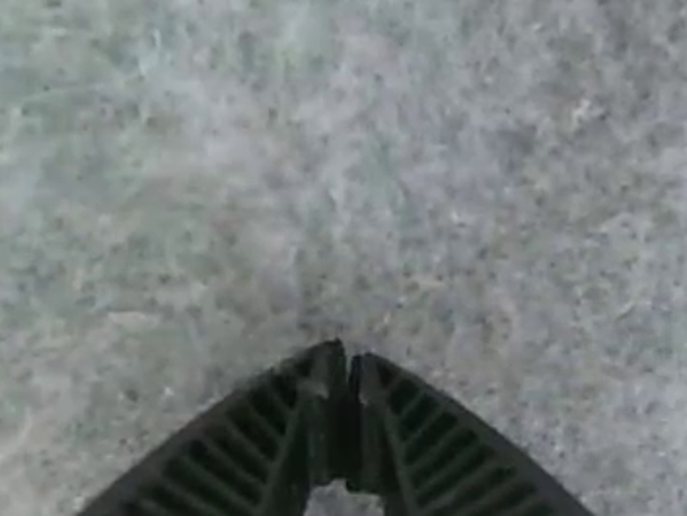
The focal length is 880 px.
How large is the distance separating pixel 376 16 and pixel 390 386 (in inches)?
1.98

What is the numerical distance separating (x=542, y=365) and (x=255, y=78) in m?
0.06

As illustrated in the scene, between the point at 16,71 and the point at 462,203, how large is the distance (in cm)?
6.1

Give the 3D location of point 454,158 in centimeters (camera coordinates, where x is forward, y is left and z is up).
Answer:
(12.4, -1.6, 1.4)

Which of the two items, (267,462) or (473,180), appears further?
(473,180)

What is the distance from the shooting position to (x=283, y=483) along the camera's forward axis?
0.10 m

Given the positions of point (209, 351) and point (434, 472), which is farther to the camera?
point (209, 351)

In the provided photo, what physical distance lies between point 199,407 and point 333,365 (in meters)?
0.02

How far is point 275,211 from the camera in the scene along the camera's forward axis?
12.1 cm

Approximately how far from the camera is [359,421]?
115 millimetres

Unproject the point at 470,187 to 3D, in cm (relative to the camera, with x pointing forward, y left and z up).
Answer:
(12.4, -1.8, 1.0)

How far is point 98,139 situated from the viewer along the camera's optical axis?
11.7 centimetres

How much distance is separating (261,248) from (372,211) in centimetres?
1.6

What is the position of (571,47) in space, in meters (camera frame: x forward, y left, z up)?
(0.124, -0.033, 0.030)

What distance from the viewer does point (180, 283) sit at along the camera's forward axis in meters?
0.12

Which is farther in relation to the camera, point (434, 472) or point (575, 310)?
point (575, 310)

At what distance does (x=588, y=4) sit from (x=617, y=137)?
2.0 cm

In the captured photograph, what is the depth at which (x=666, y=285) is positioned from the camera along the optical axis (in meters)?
0.13

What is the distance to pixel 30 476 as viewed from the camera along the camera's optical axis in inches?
4.72

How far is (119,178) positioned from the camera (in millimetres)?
117

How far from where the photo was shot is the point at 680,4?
0.13 metres
